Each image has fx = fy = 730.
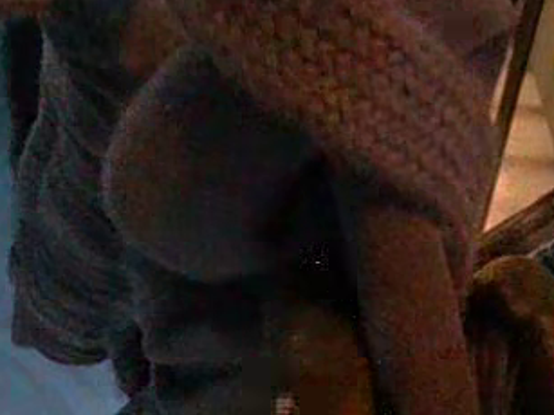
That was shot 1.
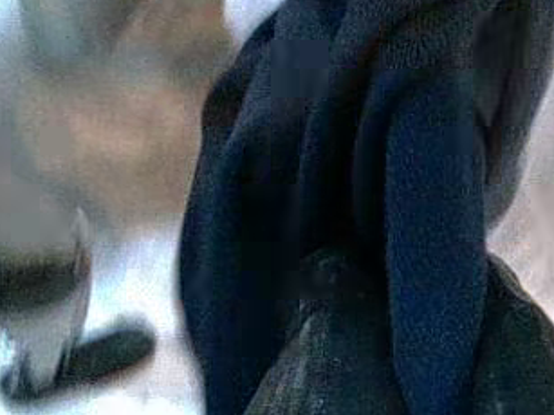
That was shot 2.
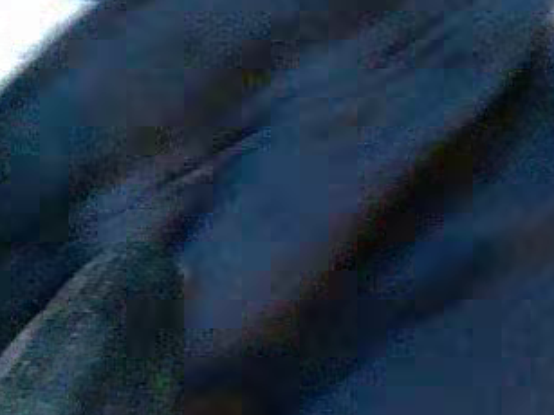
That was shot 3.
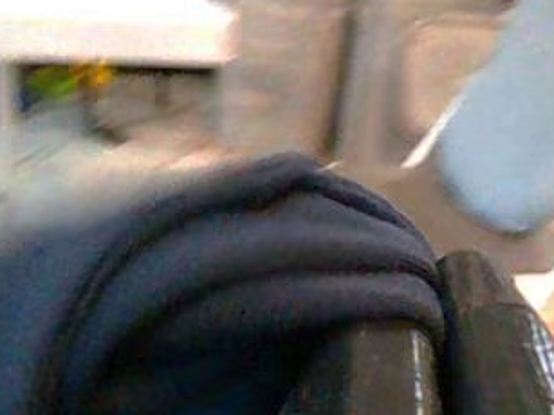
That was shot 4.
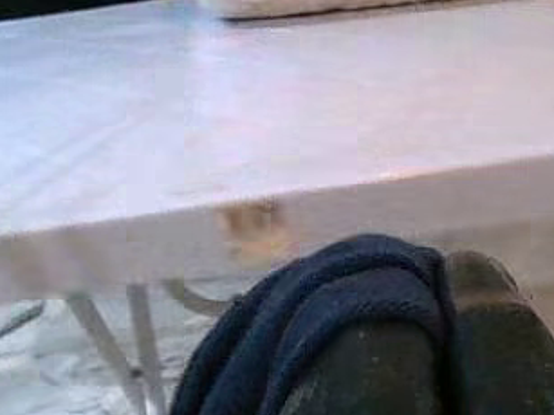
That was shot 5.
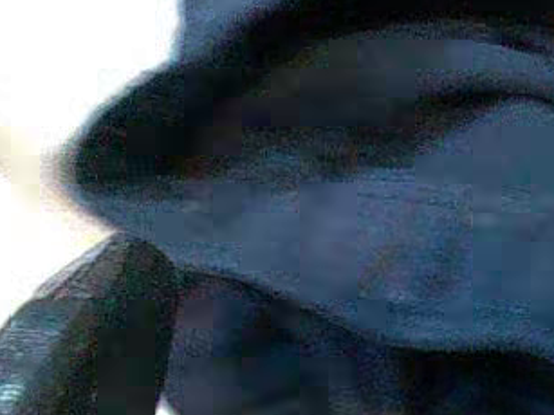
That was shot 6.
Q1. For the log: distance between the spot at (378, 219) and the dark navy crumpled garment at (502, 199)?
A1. 21 mm

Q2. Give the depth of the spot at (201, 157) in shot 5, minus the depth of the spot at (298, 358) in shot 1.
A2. 380 mm

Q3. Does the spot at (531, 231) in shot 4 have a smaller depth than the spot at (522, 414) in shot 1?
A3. no

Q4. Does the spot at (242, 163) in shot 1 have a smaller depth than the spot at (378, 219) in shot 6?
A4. yes

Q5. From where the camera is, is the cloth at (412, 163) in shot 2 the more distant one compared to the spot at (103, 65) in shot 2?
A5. no

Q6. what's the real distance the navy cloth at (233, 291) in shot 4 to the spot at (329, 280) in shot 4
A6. 10 mm

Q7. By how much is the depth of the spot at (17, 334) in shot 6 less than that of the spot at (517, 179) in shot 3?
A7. 39 mm

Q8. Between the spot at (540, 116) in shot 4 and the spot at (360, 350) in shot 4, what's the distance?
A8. 992 mm

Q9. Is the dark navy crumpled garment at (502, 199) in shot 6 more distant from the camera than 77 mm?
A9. yes

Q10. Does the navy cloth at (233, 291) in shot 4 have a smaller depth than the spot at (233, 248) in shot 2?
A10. yes

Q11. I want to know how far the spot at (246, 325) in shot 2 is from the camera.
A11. 99 mm

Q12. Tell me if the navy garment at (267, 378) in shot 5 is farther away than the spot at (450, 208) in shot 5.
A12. no

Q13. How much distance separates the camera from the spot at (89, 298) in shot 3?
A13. 78 mm

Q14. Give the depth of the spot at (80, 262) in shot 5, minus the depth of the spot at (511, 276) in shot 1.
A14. 316 mm

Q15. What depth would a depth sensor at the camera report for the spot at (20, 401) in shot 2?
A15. 866 mm

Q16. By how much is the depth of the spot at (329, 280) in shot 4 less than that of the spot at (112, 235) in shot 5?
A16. 317 mm

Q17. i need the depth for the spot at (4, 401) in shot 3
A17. 66 mm

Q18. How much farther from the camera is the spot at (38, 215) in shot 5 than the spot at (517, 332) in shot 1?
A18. 325 mm

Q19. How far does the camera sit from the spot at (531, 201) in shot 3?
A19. 112 mm

